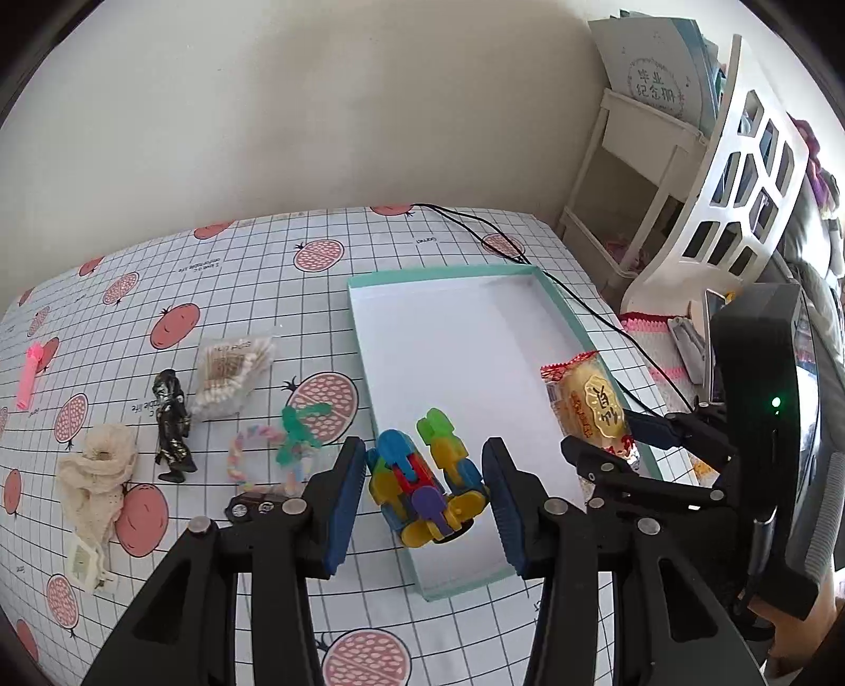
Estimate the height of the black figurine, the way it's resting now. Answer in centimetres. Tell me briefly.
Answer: I'd say 3.3 cm.
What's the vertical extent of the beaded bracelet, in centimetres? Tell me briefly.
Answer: Its top is 2.7 cm up.
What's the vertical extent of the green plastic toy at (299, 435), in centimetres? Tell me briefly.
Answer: It stands 2.0 cm high.
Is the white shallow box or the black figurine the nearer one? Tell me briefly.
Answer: The nearer one is the black figurine.
